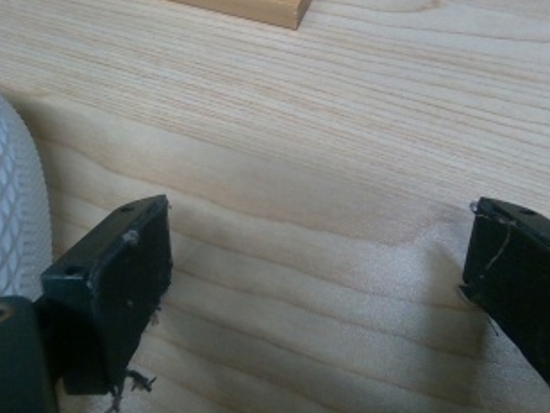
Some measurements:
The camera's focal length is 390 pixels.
What distance separates pixel [325, 186] from the camera? Measure in centimetres. -> 11.5
I want to know how far pixel [40, 127] is from the camera. Measure in centimetres. -> 12.7
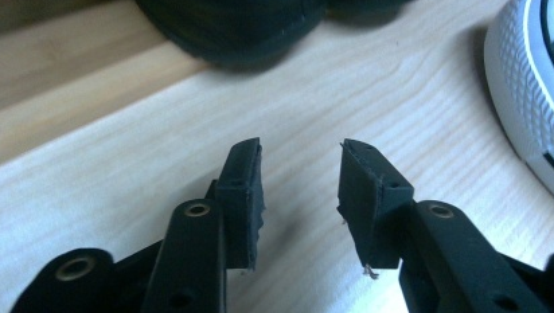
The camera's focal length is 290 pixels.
What distance separates pixel [387, 77] from the camera? Measure in centimetres. -> 17.4
I want to know how far pixel [198, 16] is from the camera. Measure in centimetres. -> 13.9
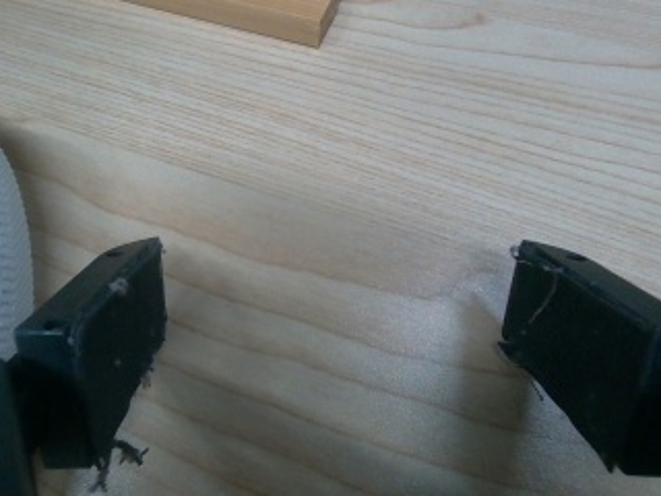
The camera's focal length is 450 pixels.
What distance separates pixel [364, 193] from the camera? Measure in centimetres. -> 12.2
I want to know how far pixel [195, 230] is from the camera. Measure in centimetres. -> 11.3
